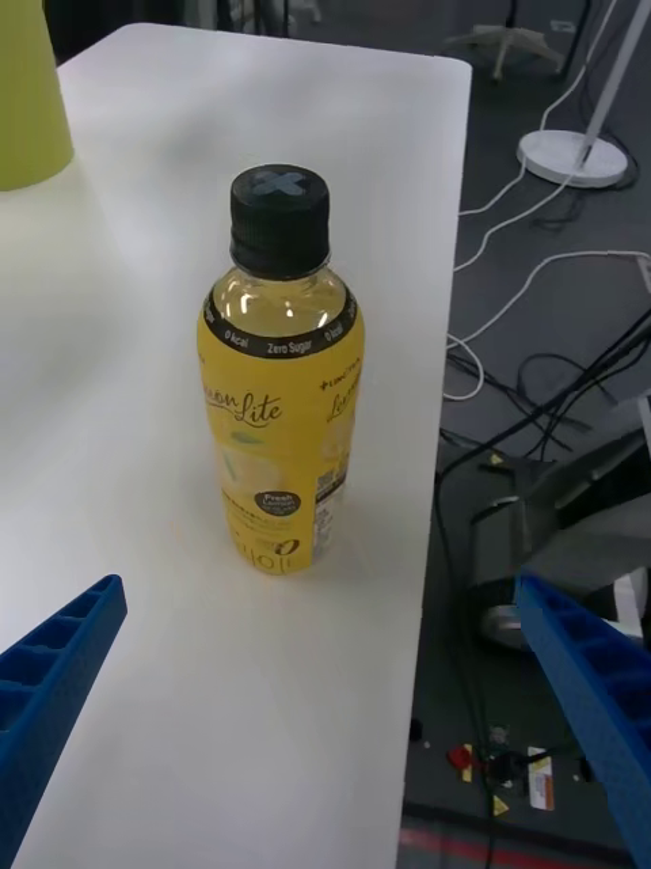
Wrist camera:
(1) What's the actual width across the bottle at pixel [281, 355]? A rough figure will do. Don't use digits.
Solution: two inches
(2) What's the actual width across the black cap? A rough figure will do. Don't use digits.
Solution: one inch
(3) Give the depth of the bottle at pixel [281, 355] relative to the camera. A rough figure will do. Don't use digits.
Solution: seven inches
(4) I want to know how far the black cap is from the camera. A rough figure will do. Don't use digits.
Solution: six inches
